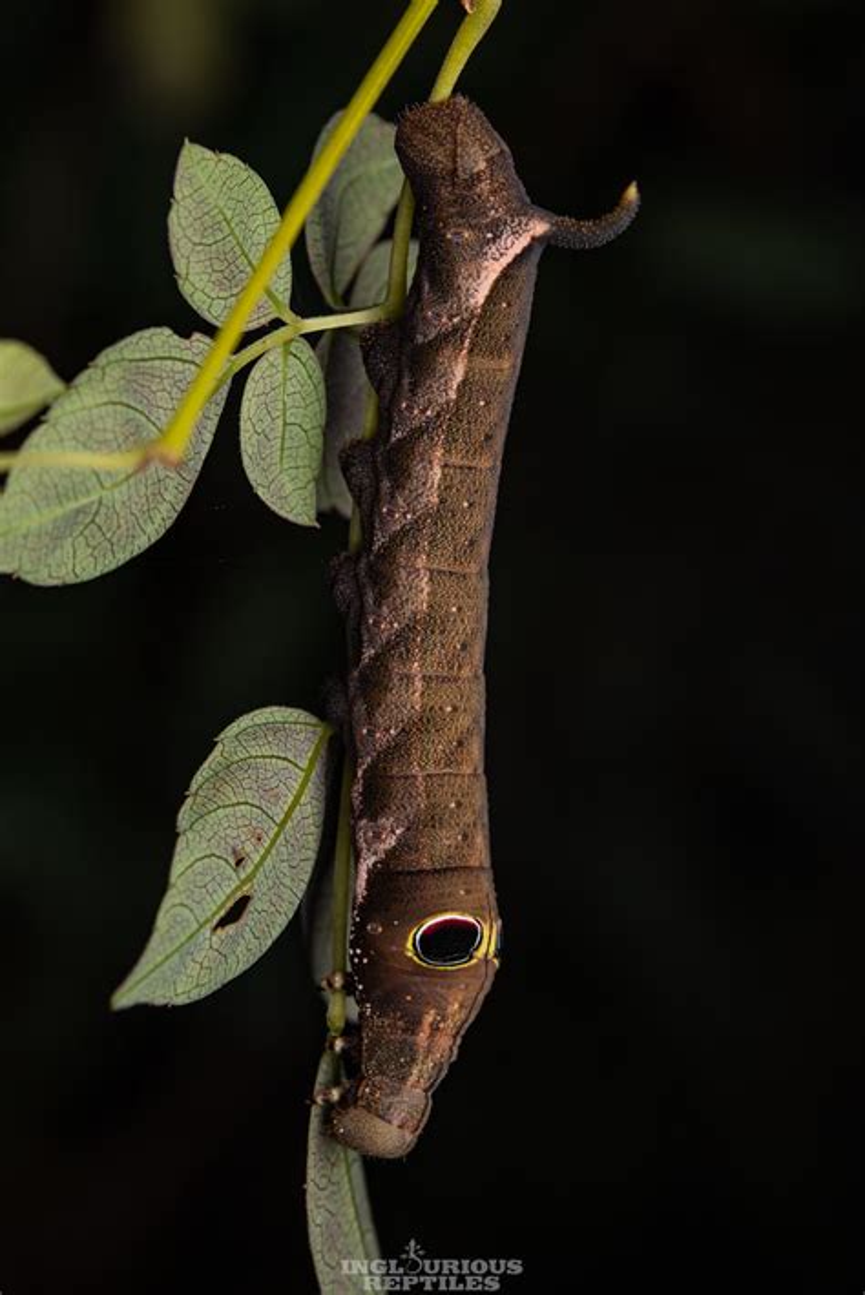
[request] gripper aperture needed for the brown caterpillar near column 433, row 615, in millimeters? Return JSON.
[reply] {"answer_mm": 11}
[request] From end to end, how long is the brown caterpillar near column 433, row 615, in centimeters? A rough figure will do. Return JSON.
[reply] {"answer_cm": 8}
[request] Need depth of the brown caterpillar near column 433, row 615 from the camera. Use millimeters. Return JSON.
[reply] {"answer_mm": 178}
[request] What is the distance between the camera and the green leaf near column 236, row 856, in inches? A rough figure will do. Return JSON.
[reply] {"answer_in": 6}
